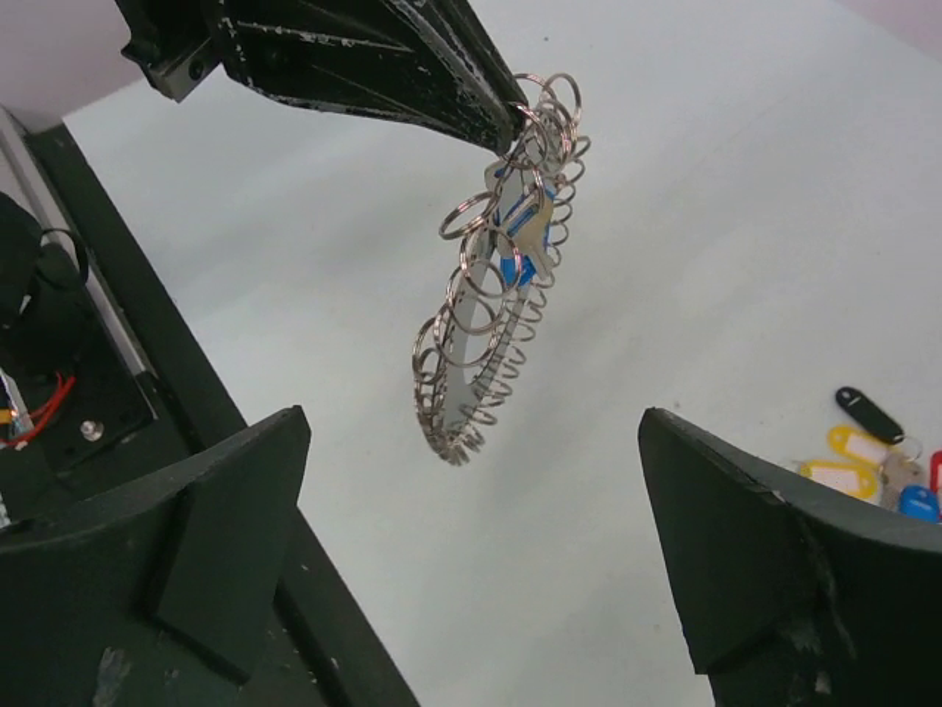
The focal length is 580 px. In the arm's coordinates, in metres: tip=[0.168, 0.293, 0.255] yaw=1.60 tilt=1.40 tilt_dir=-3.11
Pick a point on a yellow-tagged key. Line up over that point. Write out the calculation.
Yellow-tagged key: pixel (855, 479)
Where the gripper would land: (496, 572)
Gap right in the image: about 0.235 m
Gap up in the image: about 0.052 m
Image right, in the arm's axes = (cos(yaw), sin(yaw)) = (cos(1.60), sin(1.60)) = (-0.029, 1.000)
Image up, in the arm's axes = (-sin(yaw), cos(yaw)) = (-1.000, -0.029)
Move = gap right * image right + gap up * image up = 0.235 * (-0.029, 1.000) + 0.052 * (-1.000, -0.029) = (-0.059, 0.233) m
Goal = tip + move = (0.168, 0.293) + (-0.059, 0.233) = (0.109, 0.526) m
Distance to move = sqrt((-0.059)^2 + 0.233^2) = 0.240 m
Lined up before the move (within 0.02 m)? 0.240 >= 0.02, so no
